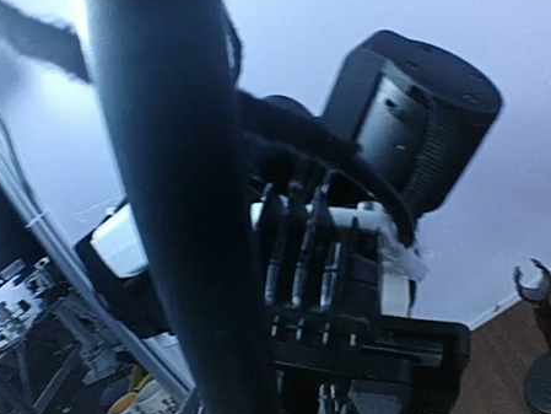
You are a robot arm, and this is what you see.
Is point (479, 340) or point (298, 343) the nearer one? Point (298, 343).
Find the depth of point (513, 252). 24.0 in.
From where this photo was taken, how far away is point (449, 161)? 6.2 in.
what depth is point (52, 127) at 23.0 in.
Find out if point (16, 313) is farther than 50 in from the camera Yes.
